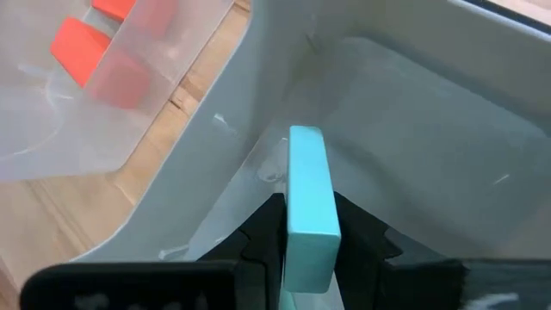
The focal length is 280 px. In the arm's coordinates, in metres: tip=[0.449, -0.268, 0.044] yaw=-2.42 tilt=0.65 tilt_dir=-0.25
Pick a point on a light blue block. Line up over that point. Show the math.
Light blue block: pixel (307, 202)
Going straight down, the gripper lands at: (308, 203)
Error right in the image ≈ 0.007 m
Error up in the image ≈ 0.000 m
Image right, in the arm's axes = (cos(yaw), sin(yaw)) = (cos(-2.42), sin(-2.42)) = (-0.751, -0.661)
Image up, in the arm's axes = (-sin(yaw), cos(yaw)) = (0.661, -0.751)
Move = error right × image right + error up × image up = 0.007 × (-0.751, -0.661) + 0.000 × (0.661, -0.751) = (-0.005, -0.005) m
Target = tip + move = (0.449, -0.268) + (-0.005, -0.005) = (0.444, -0.273) m
Distance to move = √((-0.005)² + (-0.005)²) = 0.007 m
Lined up to begin with (within 0.02 m)? 0.007 < 0.02, so yes
